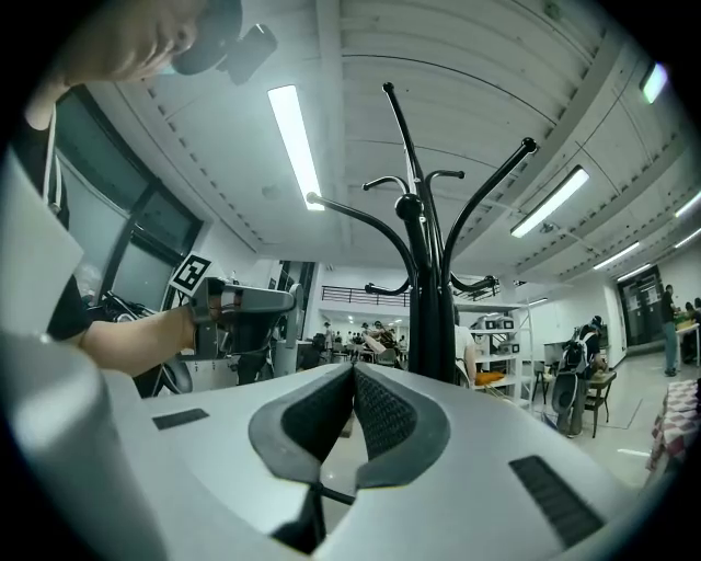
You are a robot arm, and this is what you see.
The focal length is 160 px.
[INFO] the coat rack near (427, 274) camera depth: 0.20 m.
